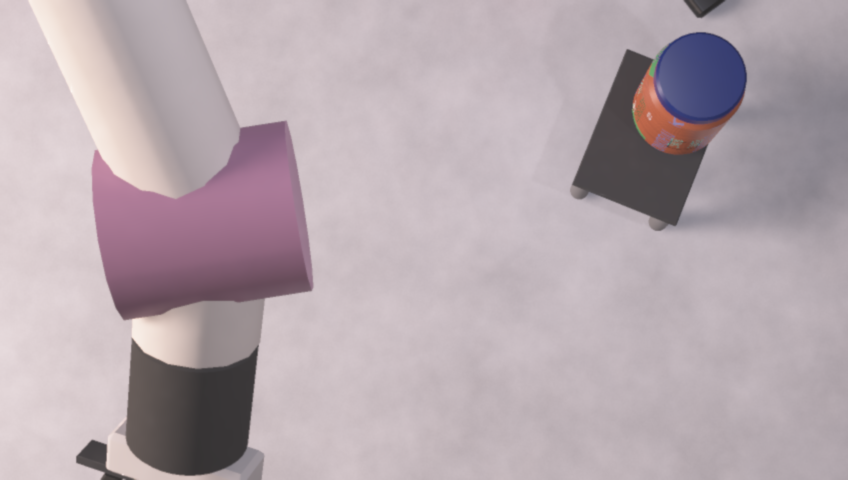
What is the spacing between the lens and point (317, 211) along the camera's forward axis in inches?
50.26

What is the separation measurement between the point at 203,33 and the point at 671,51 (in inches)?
15.43

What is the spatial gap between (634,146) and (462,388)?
226 millimetres

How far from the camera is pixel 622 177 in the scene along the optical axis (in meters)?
1.20

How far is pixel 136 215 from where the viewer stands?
32.22 inches

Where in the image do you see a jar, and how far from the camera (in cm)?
[689,93], 109.7 cm

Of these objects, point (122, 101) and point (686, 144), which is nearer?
point (122, 101)

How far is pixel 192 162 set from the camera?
81.5cm

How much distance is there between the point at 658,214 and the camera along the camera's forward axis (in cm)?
120.1

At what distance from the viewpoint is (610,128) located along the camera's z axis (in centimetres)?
120.9

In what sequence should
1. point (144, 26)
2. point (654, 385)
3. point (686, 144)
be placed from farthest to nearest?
1. point (654, 385)
2. point (686, 144)
3. point (144, 26)

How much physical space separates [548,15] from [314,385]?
34.2 centimetres

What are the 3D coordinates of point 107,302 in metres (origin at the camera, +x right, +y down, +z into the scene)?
(-0.243, 0.048, 1.268)

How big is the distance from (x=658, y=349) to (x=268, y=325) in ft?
0.98

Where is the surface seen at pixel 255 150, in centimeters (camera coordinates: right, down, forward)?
(-8.5, -4.5, 83.0)

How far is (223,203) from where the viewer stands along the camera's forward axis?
0.82 metres

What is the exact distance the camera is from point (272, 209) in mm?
818
